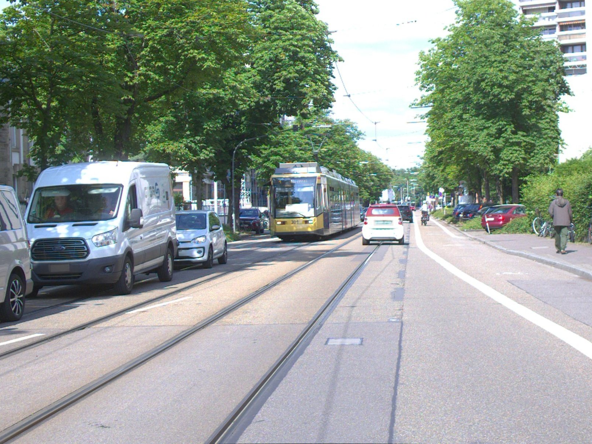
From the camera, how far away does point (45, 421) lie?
8.97 m

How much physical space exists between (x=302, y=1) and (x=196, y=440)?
212ft

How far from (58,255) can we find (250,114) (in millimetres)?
51214

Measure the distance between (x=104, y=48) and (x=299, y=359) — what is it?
1005 inches

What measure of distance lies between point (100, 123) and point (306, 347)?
3370 centimetres

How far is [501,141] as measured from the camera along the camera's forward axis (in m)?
70.7

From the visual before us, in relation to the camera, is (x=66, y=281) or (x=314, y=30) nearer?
(x=66, y=281)

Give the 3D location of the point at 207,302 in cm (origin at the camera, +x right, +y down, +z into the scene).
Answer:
(-140, 125, 1990)

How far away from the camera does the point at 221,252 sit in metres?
31.8

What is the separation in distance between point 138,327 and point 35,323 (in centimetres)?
185

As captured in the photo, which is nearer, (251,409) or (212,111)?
(251,409)

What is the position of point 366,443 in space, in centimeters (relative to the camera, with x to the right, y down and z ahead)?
(45, 140, 806)

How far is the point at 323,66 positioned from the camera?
6960cm

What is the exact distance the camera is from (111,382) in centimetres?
1117

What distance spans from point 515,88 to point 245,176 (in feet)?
55.2

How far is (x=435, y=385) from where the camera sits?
10.5 meters

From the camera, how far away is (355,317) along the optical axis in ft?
55.2

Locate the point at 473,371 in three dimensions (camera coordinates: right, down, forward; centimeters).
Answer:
(159, 133, 1134)

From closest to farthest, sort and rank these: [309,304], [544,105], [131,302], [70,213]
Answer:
[309,304] < [131,302] < [70,213] < [544,105]

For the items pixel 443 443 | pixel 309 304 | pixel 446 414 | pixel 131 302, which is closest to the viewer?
pixel 443 443

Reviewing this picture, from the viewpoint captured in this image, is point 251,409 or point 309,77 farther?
point 309,77

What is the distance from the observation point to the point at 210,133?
62690 millimetres

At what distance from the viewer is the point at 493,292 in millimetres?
20974
